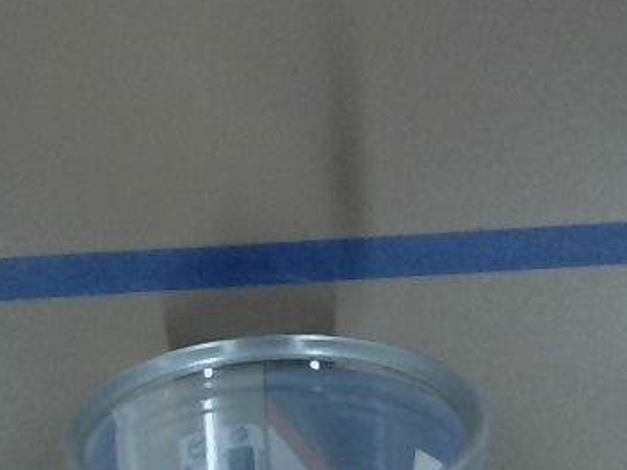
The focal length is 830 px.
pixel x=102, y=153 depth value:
17.2 cm
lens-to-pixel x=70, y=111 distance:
16.9 cm
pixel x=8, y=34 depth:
16.4 cm
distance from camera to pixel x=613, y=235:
19.2 cm
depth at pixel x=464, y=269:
18.8 cm
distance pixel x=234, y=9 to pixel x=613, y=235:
9.7 cm
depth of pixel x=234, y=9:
17.0 cm
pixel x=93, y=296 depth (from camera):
17.7 cm
